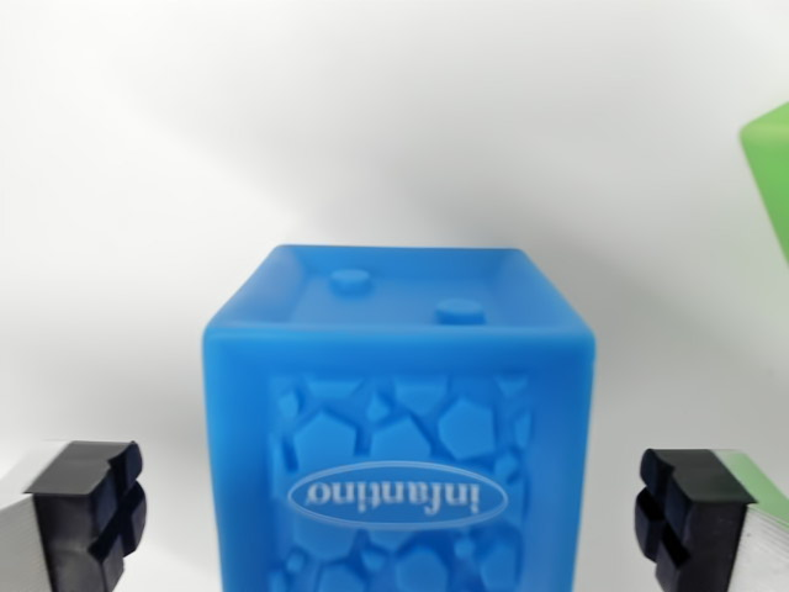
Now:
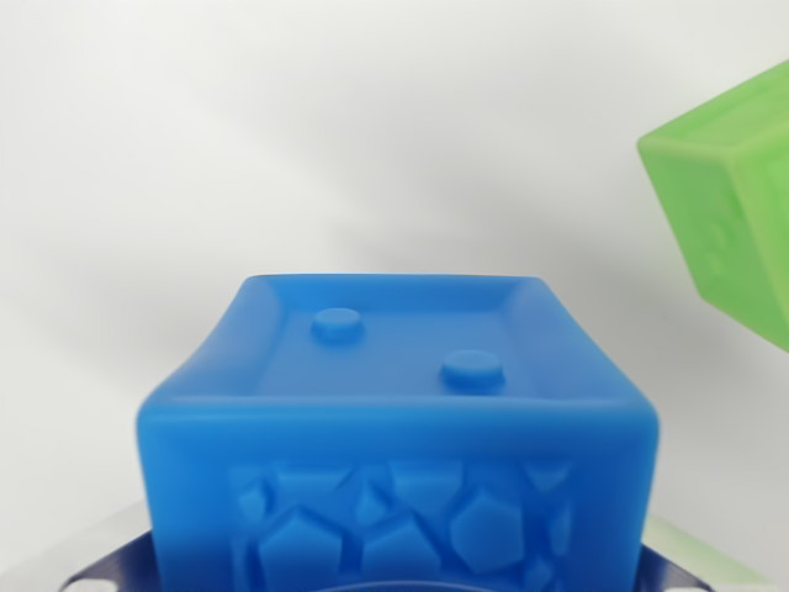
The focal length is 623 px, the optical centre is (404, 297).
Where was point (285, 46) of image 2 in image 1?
out of view
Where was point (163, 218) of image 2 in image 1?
[76, 237]
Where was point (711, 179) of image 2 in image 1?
out of view
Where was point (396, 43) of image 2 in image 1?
out of view
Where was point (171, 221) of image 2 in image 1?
[88, 240]
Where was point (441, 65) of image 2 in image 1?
[468, 20]
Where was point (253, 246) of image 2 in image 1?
[202, 275]
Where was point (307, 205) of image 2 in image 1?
[277, 219]
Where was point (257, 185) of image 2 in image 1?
[205, 191]
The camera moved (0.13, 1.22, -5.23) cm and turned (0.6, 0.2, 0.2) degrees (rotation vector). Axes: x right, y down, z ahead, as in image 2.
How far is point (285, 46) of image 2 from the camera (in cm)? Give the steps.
In image 1: out of view, so can't triangulate
Estimated depth: about 17.1 cm
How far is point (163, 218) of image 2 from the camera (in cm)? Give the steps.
In image 1: (76, 237)
Lens distortion: small
Corrected for the turn = (76, 237) rotated by (-0.6, -0.2, -0.2) degrees = (73, 245)
Shift in x = 73 - 163 = -90 px
Pixels from centre = 73 - 404 = -331 px
Depth = (focal length * move right - pixels from centre * move ahead) / shift = (623 * 0.13 - (-331) * (-5.23)) / (-90) = (80.99 - 1731.13) / (-90) = -1650.14 / (-90) = 18.3 cm
